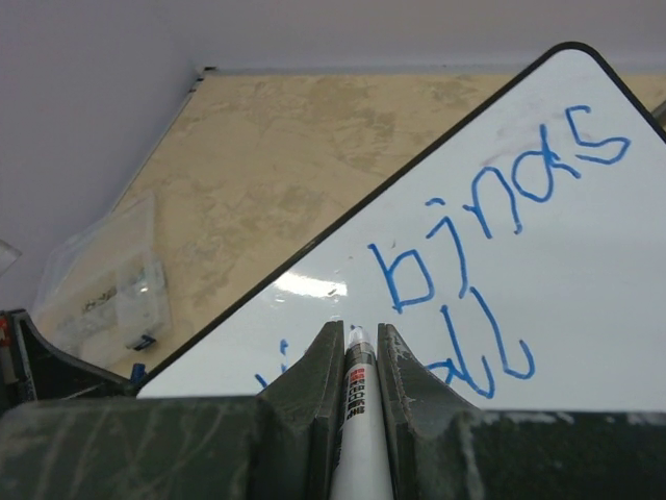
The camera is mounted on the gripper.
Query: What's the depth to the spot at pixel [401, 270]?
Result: I'd say 30.8 cm.
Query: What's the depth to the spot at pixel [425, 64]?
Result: I'd say 65.0 cm.
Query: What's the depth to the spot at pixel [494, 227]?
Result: I'd say 30.4 cm.
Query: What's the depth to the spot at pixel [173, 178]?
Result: I'd say 75.7 cm.
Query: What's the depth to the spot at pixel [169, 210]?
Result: I'd say 71.9 cm.
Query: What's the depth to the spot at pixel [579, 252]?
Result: I'd say 29.7 cm.
